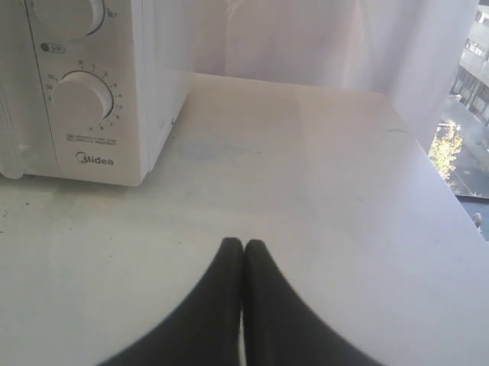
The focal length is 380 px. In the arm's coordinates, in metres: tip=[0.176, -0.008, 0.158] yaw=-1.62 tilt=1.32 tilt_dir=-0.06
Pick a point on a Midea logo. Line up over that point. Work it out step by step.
Midea logo: pixel (82, 158)
Spot straight below the gripper: below the picture
Offset right in the picture ≈ -0.146 m
Offset up in the picture ≈ 0.222 m
Picture right, in the arm's axes = (cos(yaw), sin(yaw)) = (cos(-1.62), sin(-1.62)) = (-0.049, -0.999)
Picture up, in the arm's axes = (-sin(yaw), cos(yaw)) = (0.999, -0.049)
Move = offset right · picture right + offset up · picture up = -0.146 · (-0.049, -0.999) + 0.222 · (0.999, -0.049) = (0.229, 0.135) m
New position = tip + move = (0.176, -0.008) + (0.229, 0.135) = (0.405, 0.127) m
Length of the move = √(0.229² + 0.135²) = 0.266 m
Lined up before moving (within 0.02 m)? 0.266 ≥ 0.02, so no
